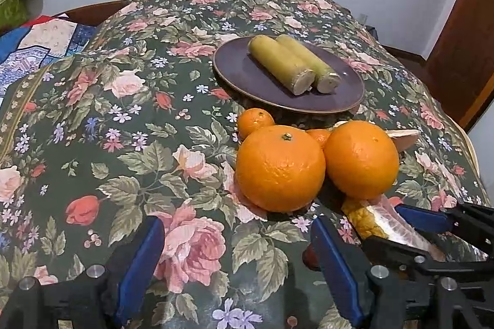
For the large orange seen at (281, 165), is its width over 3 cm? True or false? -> true
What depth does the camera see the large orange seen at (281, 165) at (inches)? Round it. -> 6 in
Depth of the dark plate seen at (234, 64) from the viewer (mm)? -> 302 mm
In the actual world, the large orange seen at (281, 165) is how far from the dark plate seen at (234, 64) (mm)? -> 186 mm
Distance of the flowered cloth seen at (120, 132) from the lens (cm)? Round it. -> 20 cm
